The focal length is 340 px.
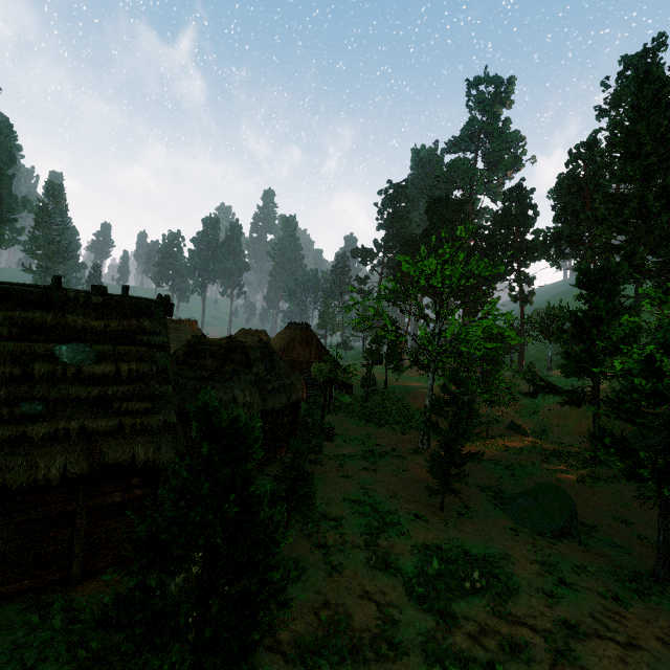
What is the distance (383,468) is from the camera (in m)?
19.8

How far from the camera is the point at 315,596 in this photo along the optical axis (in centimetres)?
966

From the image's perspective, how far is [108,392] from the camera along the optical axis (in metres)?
9.95

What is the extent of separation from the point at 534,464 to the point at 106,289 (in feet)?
74.6

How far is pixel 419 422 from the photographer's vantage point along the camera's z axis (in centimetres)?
2980

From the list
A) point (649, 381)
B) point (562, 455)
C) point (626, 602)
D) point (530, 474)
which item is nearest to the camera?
point (626, 602)

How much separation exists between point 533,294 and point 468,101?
155 ft

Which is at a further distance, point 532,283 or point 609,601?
point 532,283

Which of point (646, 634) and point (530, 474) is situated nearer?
point (646, 634)

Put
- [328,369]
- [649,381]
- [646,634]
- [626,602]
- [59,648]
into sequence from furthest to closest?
[328,369]
[649,381]
[626,602]
[646,634]
[59,648]

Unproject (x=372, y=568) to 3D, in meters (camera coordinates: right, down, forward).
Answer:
(1.21, 7.63, 10.93)

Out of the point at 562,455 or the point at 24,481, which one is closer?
the point at 24,481

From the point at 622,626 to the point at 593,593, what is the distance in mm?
1283

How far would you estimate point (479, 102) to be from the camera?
66.9 m

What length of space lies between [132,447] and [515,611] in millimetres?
11924

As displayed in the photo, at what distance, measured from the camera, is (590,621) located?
9.56 m

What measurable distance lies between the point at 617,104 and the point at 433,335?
167 ft

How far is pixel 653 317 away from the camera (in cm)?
5659

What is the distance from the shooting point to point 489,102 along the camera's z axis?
68.8 m

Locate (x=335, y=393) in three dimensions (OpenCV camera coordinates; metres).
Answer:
(0.06, 6.80, 39.19)

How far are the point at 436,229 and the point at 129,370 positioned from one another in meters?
53.9

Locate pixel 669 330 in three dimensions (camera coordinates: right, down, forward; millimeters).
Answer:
(11560, -163, 11578)

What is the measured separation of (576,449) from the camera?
25.8 metres
